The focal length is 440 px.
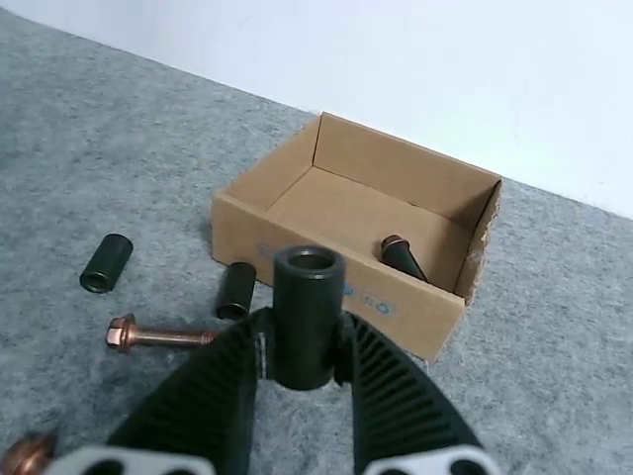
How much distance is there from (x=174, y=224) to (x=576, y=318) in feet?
0.919

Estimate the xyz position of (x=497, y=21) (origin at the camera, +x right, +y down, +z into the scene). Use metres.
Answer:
(0.142, -0.183, 0.377)

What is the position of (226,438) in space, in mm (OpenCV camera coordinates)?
(-18, 36, 80)

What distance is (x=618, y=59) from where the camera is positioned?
36.1 cm

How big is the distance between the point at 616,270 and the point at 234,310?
11.73 inches

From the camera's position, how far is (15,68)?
1.483 ft

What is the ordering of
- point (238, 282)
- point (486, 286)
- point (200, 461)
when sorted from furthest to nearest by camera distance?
point (486, 286)
point (238, 282)
point (200, 461)

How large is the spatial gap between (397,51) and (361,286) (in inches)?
10.74

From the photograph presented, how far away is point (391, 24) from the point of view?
40.9 cm

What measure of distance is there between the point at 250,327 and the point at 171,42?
1.582ft

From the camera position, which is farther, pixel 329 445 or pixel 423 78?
pixel 423 78

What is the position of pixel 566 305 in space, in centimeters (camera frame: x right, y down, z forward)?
(16.5, 4.7, 31.0)

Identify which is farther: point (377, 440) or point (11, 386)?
point (11, 386)

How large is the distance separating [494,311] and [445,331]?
7.6 cm

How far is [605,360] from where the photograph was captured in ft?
0.909

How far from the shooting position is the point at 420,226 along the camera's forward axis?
351 millimetres

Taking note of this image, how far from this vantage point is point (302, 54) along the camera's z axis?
1.497ft

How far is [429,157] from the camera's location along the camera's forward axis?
345 mm

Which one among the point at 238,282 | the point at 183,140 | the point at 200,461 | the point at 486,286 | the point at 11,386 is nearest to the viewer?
the point at 200,461

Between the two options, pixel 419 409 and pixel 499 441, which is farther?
pixel 499 441

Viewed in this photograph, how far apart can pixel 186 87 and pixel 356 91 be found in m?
0.184

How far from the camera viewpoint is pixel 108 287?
0.821 ft

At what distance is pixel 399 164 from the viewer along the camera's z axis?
0.359 m
